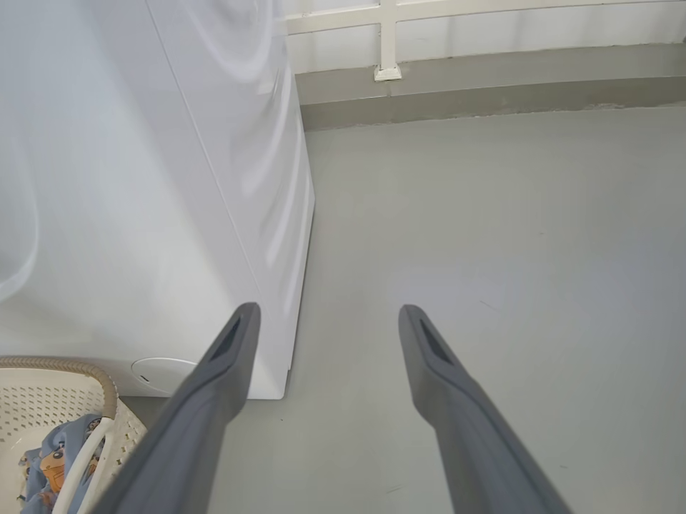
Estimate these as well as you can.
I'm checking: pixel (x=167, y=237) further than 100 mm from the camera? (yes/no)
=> Yes
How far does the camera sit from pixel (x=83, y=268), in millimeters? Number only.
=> 217
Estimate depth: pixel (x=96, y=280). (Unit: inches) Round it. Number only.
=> 9
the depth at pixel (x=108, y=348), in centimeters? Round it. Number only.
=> 30
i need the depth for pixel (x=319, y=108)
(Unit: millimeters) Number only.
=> 746
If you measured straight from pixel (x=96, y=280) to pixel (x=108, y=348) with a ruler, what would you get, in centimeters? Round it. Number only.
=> 10
